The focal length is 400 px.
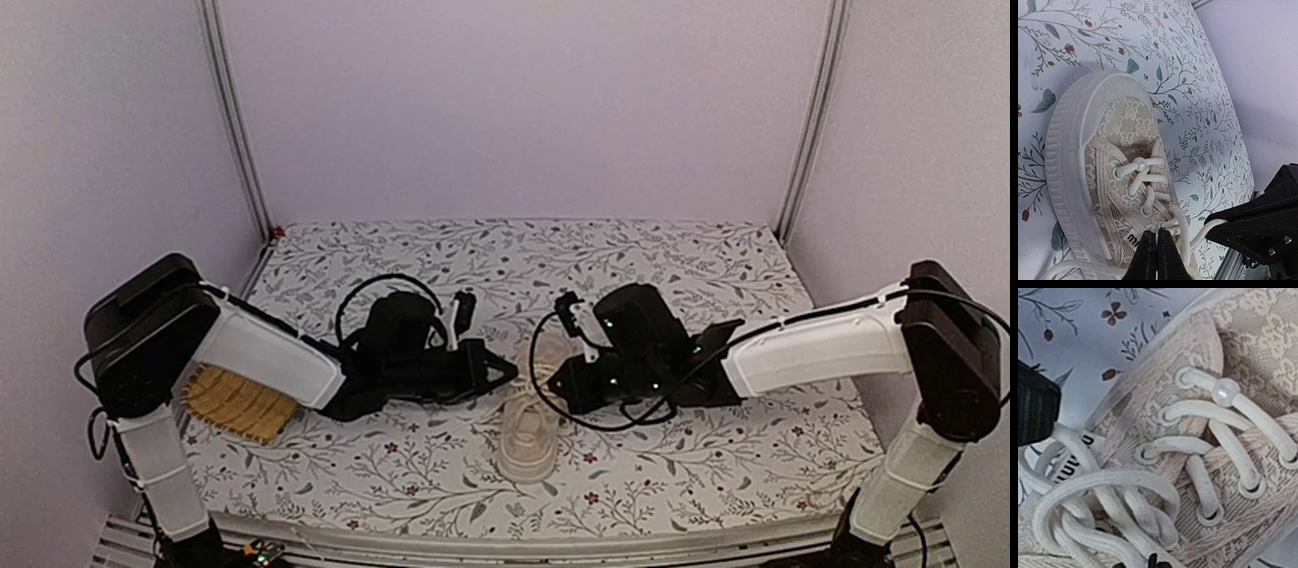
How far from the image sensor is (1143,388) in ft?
0.47

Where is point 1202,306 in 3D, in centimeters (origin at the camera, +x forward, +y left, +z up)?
(14.8, -1.7, 4.6)

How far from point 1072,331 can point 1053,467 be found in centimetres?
10.6

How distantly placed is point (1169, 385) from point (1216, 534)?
0.06 meters

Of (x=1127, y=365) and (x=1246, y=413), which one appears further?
(x=1127, y=365)

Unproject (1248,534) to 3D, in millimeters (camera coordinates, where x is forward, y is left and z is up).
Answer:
(122, -28, -34)

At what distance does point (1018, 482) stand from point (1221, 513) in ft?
0.41

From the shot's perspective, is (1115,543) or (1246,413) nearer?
(1115,543)

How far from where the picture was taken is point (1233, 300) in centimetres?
14.3

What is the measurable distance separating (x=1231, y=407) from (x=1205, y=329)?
0.103 feet

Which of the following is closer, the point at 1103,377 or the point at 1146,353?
the point at 1146,353

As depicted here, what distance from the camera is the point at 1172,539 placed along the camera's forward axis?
11.9cm

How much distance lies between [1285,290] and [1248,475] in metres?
0.07

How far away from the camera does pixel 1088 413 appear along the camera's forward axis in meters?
0.20

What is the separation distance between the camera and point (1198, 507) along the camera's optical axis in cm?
12.5

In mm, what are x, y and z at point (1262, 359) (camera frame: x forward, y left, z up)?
(150, -40, 26)

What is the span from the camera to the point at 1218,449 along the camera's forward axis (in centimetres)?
12.9

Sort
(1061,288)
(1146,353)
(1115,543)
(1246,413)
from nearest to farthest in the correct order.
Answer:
(1115,543)
(1246,413)
(1146,353)
(1061,288)

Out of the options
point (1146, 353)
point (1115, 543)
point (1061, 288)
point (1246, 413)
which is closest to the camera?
point (1115, 543)

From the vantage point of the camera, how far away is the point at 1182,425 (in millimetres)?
135

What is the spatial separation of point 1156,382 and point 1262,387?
0.04 m

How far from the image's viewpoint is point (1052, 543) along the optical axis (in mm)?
119

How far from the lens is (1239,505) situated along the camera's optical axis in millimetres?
123
